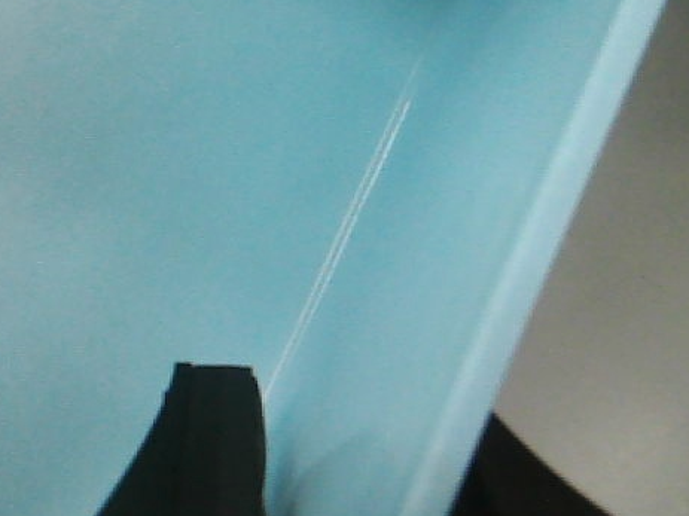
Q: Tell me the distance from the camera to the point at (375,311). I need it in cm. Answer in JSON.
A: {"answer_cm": 13.3}
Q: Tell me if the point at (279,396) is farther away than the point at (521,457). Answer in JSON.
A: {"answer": true}
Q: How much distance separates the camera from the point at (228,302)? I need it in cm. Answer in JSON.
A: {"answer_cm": 17.9}
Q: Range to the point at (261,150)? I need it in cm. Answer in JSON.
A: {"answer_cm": 18.1}
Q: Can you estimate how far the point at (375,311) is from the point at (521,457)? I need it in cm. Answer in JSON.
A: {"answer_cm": 4.9}
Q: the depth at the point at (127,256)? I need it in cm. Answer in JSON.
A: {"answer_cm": 17.9}
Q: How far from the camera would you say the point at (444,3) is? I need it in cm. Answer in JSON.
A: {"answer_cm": 18.0}
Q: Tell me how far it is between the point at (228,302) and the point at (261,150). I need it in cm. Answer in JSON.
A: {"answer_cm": 3.8}
